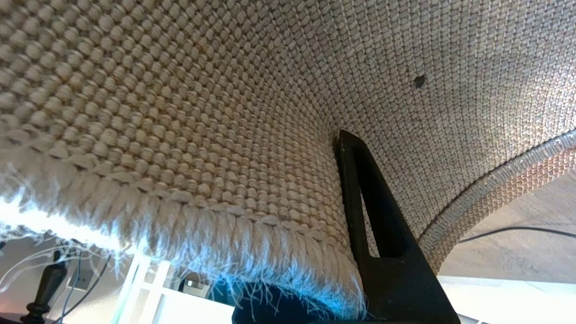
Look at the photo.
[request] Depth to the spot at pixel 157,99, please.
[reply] about 73 mm
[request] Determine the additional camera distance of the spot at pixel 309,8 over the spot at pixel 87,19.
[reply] about 34 mm
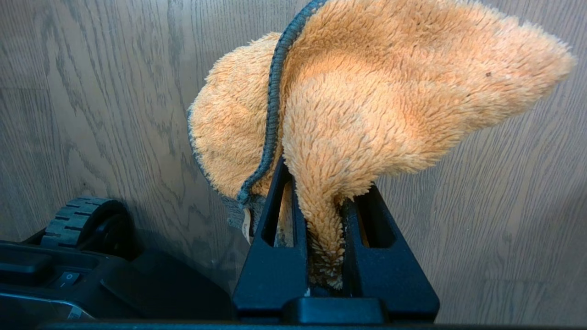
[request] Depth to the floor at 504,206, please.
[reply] about 500 mm
